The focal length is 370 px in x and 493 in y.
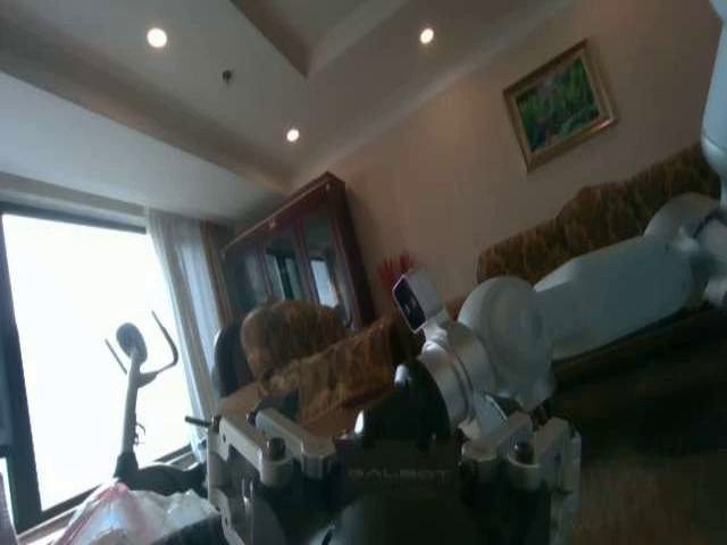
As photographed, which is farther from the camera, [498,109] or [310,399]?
[498,109]

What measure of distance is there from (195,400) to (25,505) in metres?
1.330

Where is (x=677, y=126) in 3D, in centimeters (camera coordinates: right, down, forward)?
(243.4, -87.0, 285.3)

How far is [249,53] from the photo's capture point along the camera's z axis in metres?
2.694

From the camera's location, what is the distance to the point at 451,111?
357.7 cm

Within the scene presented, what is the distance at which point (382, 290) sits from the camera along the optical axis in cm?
379.7

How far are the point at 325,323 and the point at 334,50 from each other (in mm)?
1757

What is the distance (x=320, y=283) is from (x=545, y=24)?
2.766m

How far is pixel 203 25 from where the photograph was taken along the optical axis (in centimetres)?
237.3

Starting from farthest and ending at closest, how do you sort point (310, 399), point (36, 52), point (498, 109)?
1. point (498, 109)
2. point (36, 52)
3. point (310, 399)

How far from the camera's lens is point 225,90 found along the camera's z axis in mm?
2901

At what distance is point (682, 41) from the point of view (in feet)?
9.322

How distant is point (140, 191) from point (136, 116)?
30.52 inches

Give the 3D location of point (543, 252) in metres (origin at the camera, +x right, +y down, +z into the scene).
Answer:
(1.456, -0.141, 3.013)

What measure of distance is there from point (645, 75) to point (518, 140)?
994mm

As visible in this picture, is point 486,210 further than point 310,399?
Yes

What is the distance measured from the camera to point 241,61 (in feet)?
8.929

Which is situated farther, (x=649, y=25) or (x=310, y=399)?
(x=649, y=25)

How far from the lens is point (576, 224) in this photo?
9.569 feet

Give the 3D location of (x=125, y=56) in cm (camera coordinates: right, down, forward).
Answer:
(-155.1, -106.1, 237.2)

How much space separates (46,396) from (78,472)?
488 millimetres

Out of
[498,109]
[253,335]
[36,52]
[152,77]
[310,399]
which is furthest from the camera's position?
[498,109]

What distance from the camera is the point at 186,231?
412.2cm
